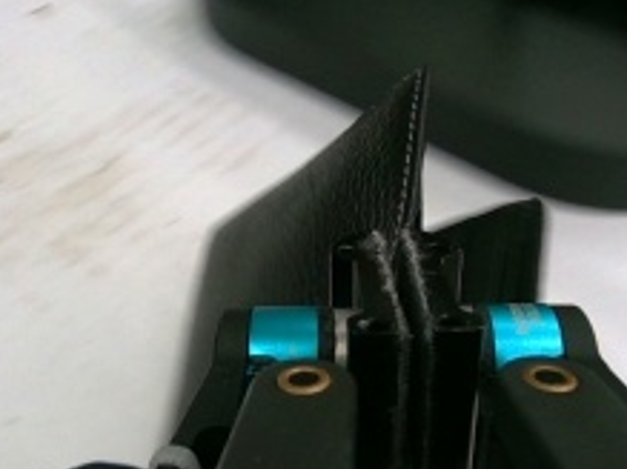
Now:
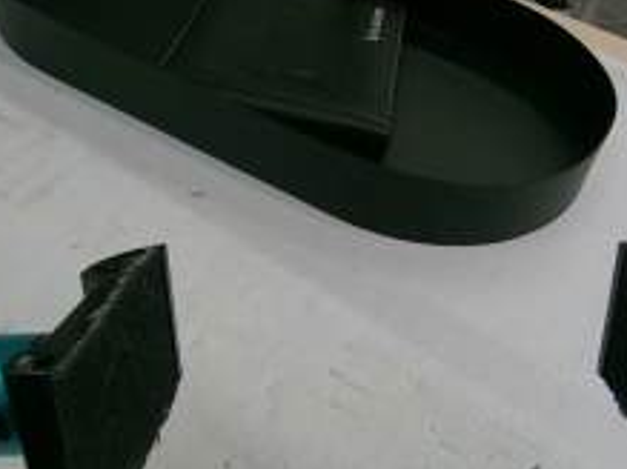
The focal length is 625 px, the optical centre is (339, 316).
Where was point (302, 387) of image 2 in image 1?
hidden
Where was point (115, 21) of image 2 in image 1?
[301, 11]
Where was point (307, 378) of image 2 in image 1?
hidden
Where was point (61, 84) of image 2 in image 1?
[257, 68]
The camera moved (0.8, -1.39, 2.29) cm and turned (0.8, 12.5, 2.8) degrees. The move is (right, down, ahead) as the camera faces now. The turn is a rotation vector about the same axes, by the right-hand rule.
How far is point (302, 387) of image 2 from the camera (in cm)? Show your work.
In image 1: hidden, so can't triangulate
Estimated depth ≈ 18.3 cm
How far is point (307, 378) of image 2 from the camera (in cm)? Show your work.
In image 1: hidden, so can't triangulate
Estimated depth ≈ 18.5 cm
